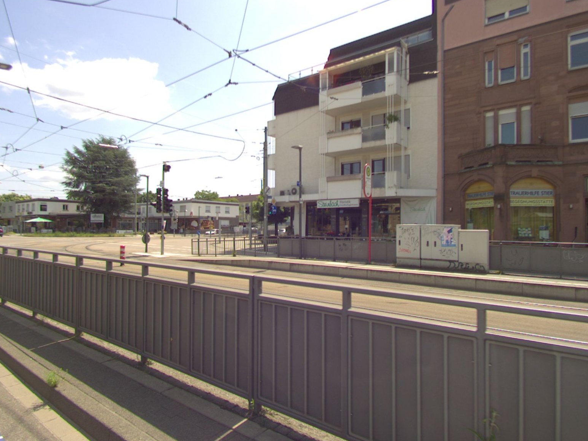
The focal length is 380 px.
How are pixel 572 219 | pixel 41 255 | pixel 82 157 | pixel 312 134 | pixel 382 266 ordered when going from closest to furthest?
pixel 382 266 < pixel 41 255 < pixel 572 219 < pixel 312 134 < pixel 82 157

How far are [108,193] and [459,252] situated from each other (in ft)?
239

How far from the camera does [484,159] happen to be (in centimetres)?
2002

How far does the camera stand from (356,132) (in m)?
23.5

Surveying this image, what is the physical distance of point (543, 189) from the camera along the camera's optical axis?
19.4 meters

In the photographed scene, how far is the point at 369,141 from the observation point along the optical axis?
2380cm

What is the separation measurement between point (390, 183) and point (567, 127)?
838 cm

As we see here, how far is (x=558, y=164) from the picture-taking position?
19.1 meters

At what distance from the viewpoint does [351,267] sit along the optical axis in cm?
1225

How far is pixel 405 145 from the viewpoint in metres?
23.5

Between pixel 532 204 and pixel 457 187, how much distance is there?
3585mm

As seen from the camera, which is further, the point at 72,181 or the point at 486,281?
the point at 72,181

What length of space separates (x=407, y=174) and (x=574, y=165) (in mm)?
7803

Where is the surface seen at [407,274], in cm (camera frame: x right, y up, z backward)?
(314, -145, -1090)

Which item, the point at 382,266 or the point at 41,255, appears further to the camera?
the point at 41,255

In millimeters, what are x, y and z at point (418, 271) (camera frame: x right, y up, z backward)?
(3495, -1396, -11015)

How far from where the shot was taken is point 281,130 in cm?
2926

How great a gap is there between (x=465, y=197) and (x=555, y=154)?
14.3 ft

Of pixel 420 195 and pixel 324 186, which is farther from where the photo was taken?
pixel 324 186

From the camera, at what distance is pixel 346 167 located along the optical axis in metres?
23.7

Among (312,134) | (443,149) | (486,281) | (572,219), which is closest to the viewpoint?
(486,281)

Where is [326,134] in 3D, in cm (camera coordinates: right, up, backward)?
(209, 540, -2481)

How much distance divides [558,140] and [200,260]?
17.7 metres
